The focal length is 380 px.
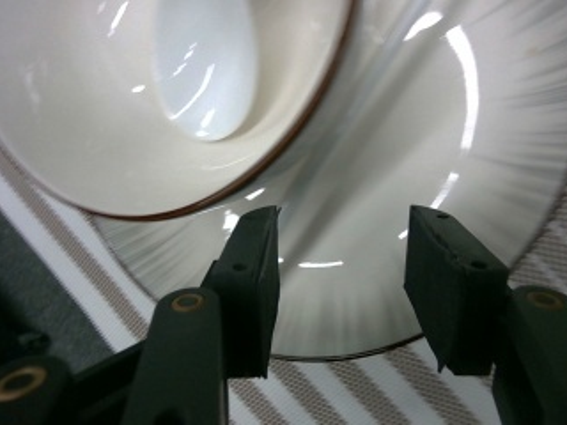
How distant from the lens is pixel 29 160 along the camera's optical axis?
113mm

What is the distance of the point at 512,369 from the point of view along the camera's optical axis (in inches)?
2.51

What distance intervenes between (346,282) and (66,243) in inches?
6.02

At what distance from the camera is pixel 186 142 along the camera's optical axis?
5.79 inches

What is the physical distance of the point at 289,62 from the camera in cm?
14.1

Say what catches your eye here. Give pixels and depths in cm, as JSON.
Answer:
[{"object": "bowl", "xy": [73, 114], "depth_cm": 13.1}, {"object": "plate", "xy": [472, 160], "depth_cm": 12.9}]

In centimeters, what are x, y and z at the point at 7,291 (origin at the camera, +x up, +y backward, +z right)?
(-24.9, -127.6, -86.6)

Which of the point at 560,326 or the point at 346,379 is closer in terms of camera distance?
the point at 560,326

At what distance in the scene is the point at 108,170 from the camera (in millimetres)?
122

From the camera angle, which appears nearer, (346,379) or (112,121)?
(112,121)

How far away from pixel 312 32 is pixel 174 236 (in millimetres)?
100

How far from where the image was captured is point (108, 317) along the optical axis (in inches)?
8.17

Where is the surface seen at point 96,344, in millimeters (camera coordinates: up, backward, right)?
(-391, -1176, -550)

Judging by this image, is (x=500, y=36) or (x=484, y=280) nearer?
(x=484, y=280)

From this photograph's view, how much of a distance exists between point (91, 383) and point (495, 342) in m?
0.07

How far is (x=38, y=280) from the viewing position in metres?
1.23

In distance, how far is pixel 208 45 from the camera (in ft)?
0.44

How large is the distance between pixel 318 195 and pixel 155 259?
0.237 ft
